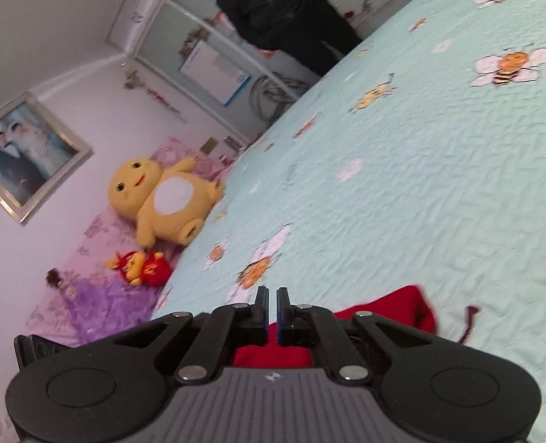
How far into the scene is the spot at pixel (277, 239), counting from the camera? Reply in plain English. The camera is 0.494m from the spot at pixel (277, 239).
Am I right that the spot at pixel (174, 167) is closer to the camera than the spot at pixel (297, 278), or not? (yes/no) No
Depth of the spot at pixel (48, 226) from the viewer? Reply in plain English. Its depth is about 1.194m.
